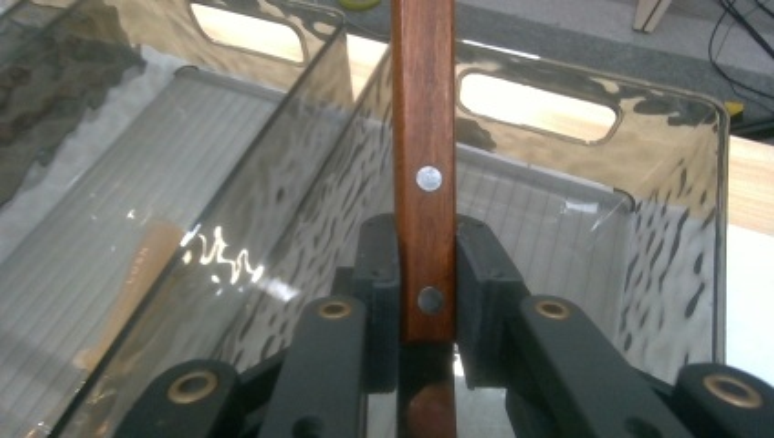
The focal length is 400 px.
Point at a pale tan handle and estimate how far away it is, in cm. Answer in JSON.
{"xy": [163, 238], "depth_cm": 21.4}
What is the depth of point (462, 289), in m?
0.086
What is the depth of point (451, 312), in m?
0.090
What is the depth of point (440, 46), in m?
0.089
